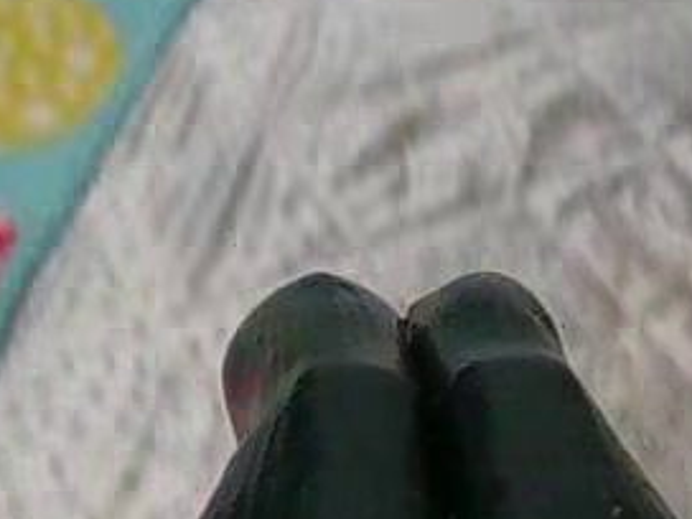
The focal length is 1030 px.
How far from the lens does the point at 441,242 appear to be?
0.541 meters

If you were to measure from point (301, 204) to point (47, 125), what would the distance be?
0.467 ft

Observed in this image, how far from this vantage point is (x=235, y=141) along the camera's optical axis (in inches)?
22.26

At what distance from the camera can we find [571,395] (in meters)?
0.075

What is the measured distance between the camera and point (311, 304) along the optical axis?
9.3 cm

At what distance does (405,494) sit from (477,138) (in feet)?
1.768

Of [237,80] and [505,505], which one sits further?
[237,80]

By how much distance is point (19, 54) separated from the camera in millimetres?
575

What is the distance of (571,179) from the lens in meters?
0.582

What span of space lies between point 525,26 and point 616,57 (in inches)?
2.39

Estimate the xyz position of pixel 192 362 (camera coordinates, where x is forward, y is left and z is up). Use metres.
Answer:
(0.475, 0.071, -0.048)

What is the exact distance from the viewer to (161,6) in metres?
0.620

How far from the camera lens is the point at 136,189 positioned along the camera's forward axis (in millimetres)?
535

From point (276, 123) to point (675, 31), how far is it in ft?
0.928

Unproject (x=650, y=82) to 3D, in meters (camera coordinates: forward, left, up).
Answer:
(0.644, -0.189, 0.109)

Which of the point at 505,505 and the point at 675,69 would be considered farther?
the point at 675,69

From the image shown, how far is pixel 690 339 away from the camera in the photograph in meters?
0.522

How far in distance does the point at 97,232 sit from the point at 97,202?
2.0cm

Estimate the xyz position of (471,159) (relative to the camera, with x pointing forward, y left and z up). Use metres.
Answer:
(0.582, -0.071, 0.056)

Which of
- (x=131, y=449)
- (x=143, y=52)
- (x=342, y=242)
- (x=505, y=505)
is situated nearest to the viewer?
(x=505, y=505)

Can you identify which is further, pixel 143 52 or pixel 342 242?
pixel 143 52

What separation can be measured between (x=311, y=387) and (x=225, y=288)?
0.435 metres

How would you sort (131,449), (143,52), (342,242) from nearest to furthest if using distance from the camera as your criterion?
(131,449) → (342,242) → (143,52)
